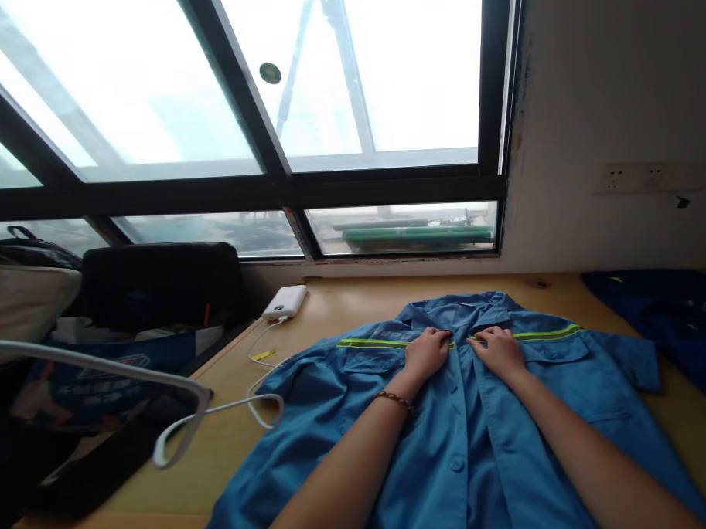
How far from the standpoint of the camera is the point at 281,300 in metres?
0.724

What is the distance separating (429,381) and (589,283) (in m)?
0.553

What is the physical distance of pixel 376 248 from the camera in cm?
81.9

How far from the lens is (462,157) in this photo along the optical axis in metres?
0.548

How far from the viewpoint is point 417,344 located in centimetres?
42.0

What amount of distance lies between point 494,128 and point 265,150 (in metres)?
0.541

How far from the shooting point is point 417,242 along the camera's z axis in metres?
0.745

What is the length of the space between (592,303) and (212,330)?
1.063 m

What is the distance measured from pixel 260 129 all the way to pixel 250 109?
1.89 inches

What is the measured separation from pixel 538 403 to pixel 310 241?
0.725 metres

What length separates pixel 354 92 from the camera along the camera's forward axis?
0.991 meters

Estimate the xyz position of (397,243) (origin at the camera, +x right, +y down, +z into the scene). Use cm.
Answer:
(14.0, -8.8, 77.2)

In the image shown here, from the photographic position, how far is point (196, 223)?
138.9cm

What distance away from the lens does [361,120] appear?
3.460ft

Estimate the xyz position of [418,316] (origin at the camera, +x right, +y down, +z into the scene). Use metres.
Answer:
(0.138, 0.149, 0.512)

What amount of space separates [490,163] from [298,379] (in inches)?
27.50

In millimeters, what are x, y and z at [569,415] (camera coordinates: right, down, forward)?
(259, 253, 234)

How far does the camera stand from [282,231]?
1128mm
